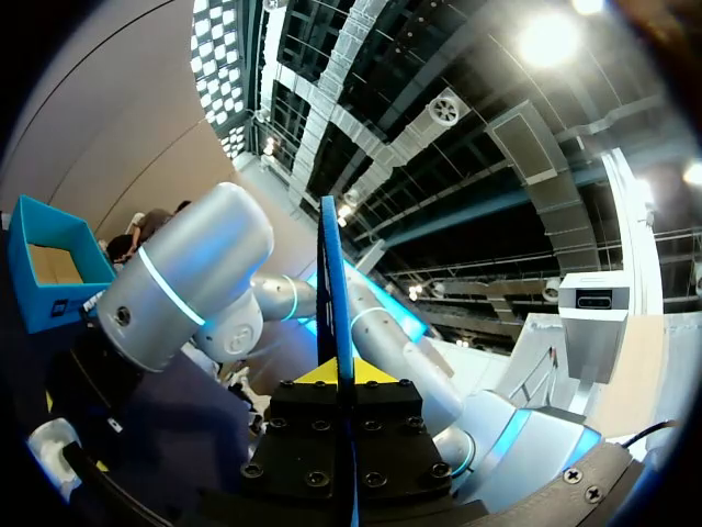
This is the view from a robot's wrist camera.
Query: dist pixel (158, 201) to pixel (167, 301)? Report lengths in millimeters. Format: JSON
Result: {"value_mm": 2508}
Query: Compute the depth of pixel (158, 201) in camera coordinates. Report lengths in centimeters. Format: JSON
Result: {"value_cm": 171.2}
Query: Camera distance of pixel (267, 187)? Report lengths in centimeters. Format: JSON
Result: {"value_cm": 756.7}
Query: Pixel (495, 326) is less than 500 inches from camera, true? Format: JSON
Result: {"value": true}
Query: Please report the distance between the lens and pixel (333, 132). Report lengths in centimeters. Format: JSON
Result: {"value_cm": 528.8}
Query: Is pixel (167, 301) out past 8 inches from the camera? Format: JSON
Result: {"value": false}
